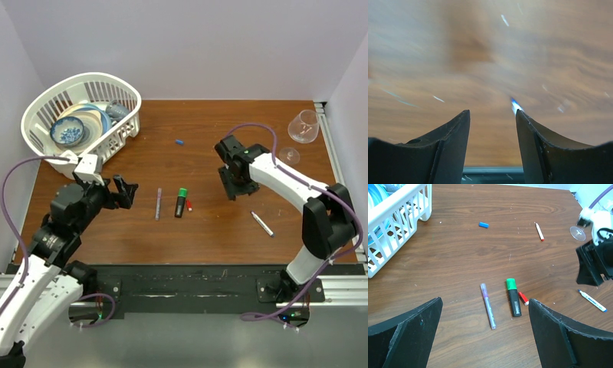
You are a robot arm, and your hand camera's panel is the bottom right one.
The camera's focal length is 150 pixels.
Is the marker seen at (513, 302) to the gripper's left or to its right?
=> Hmm, right.
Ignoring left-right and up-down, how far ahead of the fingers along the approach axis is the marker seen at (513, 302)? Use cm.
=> I'd say 13.4 centimeters.
